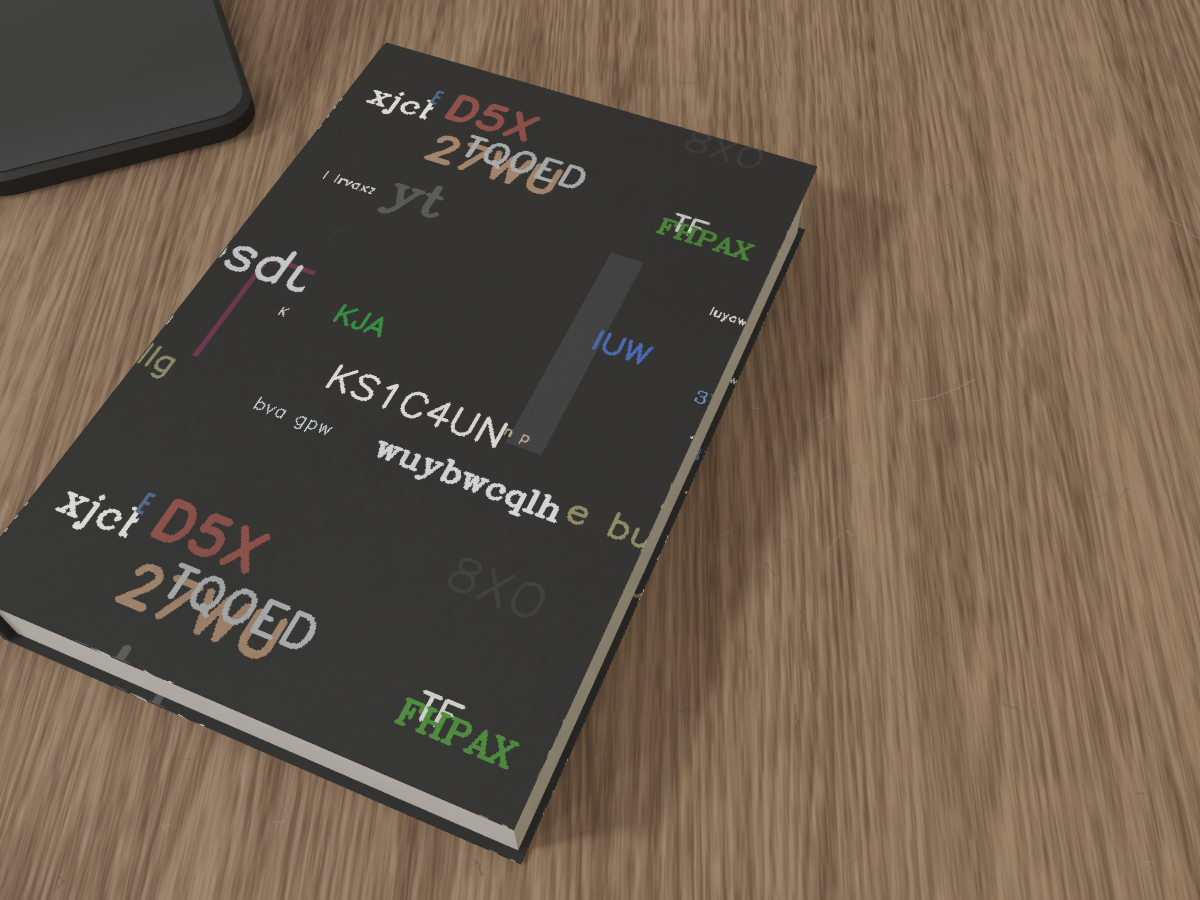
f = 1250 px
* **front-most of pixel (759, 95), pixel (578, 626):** pixel (578, 626)
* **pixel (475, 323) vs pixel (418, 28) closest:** pixel (475, 323)
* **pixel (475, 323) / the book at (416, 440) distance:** 3.3 cm
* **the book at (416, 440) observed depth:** 26.4 cm
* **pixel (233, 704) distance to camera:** 23.2 cm
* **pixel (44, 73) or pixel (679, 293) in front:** pixel (679, 293)
